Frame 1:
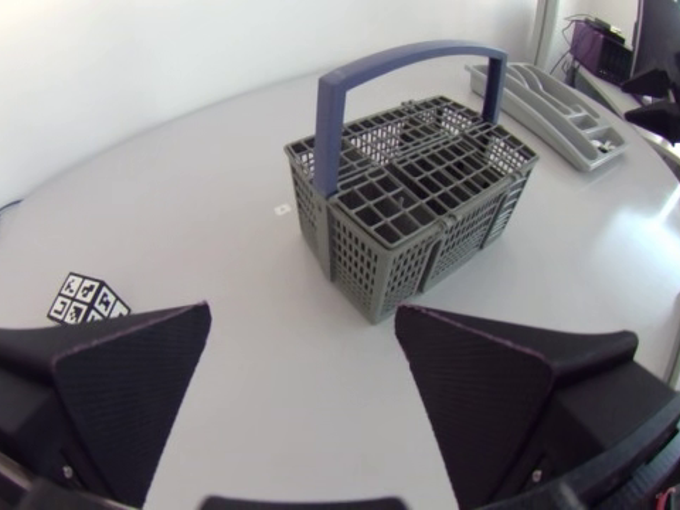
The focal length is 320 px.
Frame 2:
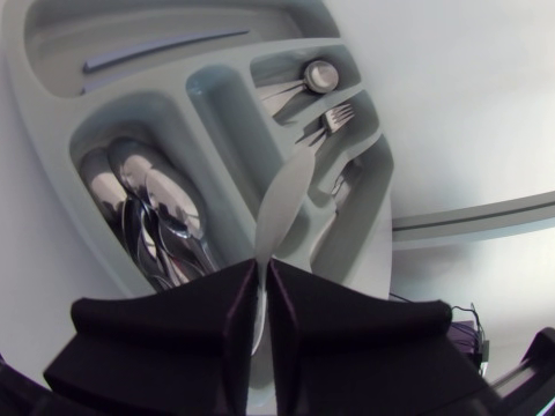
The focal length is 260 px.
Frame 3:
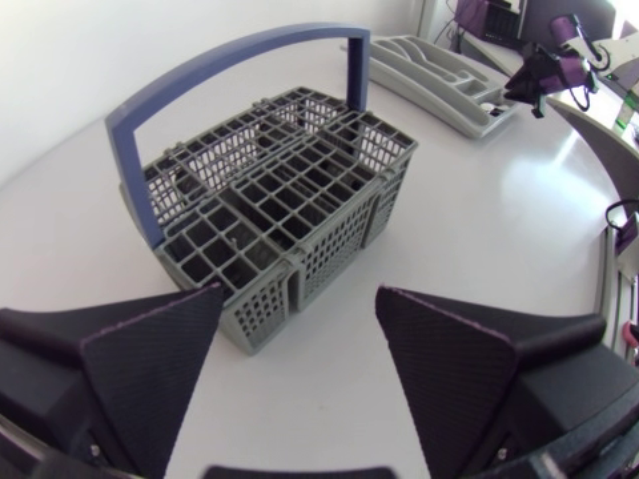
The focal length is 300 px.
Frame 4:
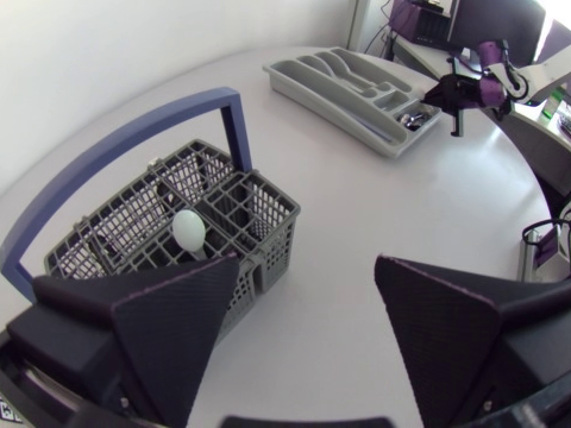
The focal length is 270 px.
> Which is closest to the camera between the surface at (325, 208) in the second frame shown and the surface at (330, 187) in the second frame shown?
The surface at (325, 208) in the second frame shown.
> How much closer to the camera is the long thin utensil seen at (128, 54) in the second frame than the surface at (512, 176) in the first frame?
12.6 cm.
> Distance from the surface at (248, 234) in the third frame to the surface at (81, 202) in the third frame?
~34.0 cm.
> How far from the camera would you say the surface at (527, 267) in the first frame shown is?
~33.9 cm.
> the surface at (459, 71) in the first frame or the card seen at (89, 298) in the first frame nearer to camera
The card seen at (89, 298) in the first frame.
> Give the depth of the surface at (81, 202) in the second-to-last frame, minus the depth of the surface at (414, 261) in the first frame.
9.0 cm.
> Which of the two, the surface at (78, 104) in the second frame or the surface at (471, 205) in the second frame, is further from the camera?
The surface at (471, 205) in the second frame.
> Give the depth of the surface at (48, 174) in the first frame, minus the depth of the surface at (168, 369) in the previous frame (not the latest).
39.3 cm.
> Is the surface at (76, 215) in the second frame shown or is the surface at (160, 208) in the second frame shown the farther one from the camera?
The surface at (160, 208) in the second frame shown.
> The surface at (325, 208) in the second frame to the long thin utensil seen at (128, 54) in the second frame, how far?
~17.7 cm.
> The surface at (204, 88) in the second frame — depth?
~14.9 cm.
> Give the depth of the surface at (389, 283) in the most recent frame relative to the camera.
~8.9 cm.
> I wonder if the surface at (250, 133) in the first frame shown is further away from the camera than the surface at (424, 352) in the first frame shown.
Yes.
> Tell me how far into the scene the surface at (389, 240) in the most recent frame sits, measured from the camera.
~39.7 cm.
